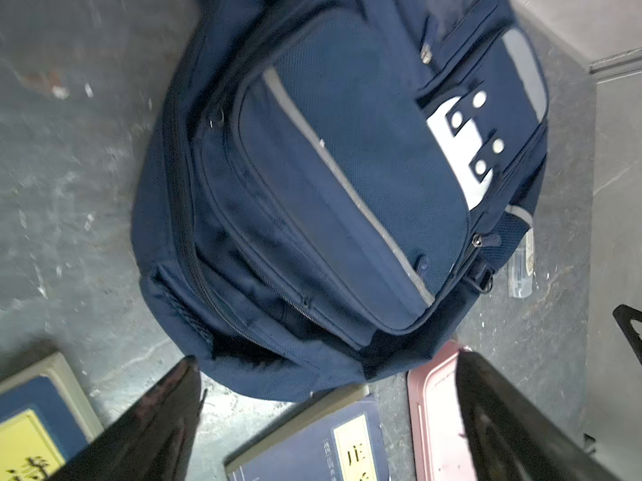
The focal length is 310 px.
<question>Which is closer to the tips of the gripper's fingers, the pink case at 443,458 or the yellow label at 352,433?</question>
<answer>The yellow label</answer>
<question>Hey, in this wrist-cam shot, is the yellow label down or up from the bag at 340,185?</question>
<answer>Down</answer>
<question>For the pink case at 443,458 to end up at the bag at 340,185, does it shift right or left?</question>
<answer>Left</answer>
